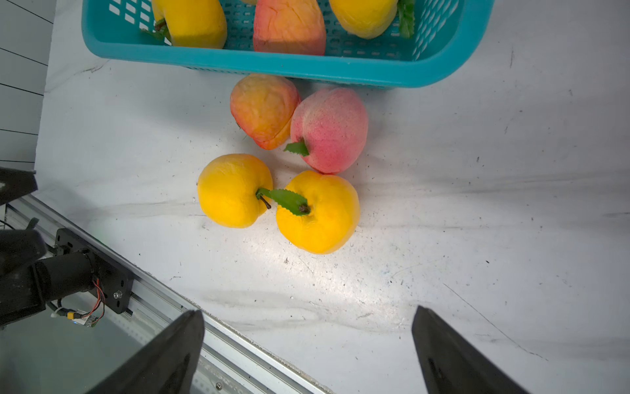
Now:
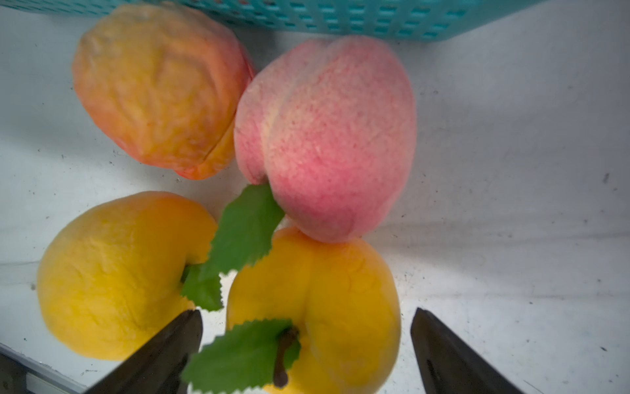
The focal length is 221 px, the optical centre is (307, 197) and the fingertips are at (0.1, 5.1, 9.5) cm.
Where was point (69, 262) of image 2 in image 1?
[218, 169]
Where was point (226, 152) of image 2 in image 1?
[284, 135]
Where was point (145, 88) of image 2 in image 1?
[260, 103]
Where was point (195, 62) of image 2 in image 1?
[279, 95]
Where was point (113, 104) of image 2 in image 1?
[248, 108]
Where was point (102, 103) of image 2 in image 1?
[244, 107]
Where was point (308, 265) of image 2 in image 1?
[316, 177]
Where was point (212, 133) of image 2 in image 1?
[280, 124]
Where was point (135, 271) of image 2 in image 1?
[243, 176]
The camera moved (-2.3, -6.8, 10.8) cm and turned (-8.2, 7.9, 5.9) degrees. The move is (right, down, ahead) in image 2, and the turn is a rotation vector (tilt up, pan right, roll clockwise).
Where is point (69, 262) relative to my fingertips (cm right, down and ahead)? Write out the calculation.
Same point in image 1: (218, 169)
Lens distortion: small, but non-square pixels can throw off triangulation
Estimated depth ≈ 9.0 cm
Right of the camera ≈ -9.8 cm
Down from the camera ≈ 2.5 cm
From the fingertips = (right, down, depth) − fingertips = (-9.8, 2.5, 9.0) − (0.1, 5.1, 9.5) = (-9.9, -2.6, -0.5) cm
Is that point where the fingertips would close? no
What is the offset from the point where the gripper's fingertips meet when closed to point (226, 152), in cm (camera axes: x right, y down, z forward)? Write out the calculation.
Same point in image 1: (284, 135)
Lens distortion: small, but non-square pixels can throw off triangulation
Estimated depth ≈ 11.3 cm
Right of the camera ≈ -4.1 cm
Down from the camera ≈ -2.1 cm
From the fingertips = (right, down, depth) − fingertips = (-4.1, -2.1, 11.3) − (0.1, 5.1, 9.5) = (-4.2, -7.2, 1.8) cm
Is that point where the fingertips would close? no
